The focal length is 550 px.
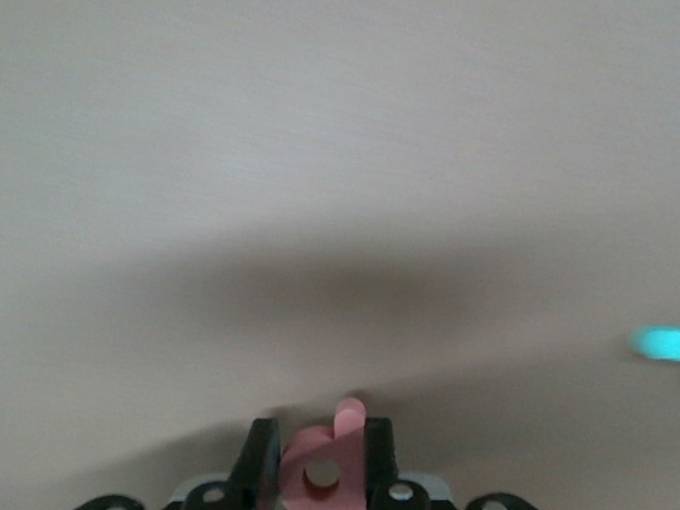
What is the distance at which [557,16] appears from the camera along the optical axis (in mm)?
164

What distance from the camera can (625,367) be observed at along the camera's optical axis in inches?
6.83

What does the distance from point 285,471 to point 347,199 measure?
3.11 inches

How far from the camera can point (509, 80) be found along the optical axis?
0.165 meters

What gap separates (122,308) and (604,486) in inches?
6.41

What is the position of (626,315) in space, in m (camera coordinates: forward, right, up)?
(0.172, 0.091, -0.019)

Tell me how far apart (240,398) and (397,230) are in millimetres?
71

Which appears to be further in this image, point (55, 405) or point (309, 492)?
point (55, 405)

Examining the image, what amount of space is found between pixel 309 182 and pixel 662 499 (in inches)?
6.07

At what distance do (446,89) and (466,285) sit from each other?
6.0cm

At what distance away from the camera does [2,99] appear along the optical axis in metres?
0.161

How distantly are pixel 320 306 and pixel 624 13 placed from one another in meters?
0.130

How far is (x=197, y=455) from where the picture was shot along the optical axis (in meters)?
0.171

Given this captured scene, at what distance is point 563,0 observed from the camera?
0.537 ft

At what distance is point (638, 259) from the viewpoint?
0.171m

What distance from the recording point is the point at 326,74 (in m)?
0.163

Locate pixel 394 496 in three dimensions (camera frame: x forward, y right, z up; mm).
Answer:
(117, 12, -51)

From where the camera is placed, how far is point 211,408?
170mm

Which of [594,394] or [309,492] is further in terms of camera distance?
[594,394]

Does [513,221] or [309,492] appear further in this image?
[513,221]

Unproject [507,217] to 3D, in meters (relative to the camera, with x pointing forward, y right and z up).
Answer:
(0.168, 0.052, 0.012)
